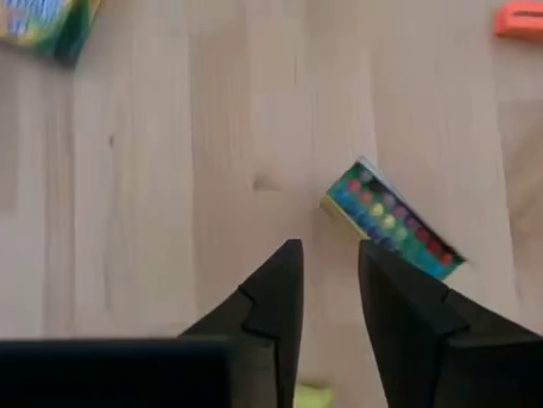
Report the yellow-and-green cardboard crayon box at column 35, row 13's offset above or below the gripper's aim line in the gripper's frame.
Move 0.080 meters up.
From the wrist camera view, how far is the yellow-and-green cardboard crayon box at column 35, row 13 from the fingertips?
Close to 0.315 meters.
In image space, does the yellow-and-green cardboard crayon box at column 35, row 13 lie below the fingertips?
No.
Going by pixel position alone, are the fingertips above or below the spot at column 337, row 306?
The fingertips appear above the spot at column 337, row 306 in the photo.
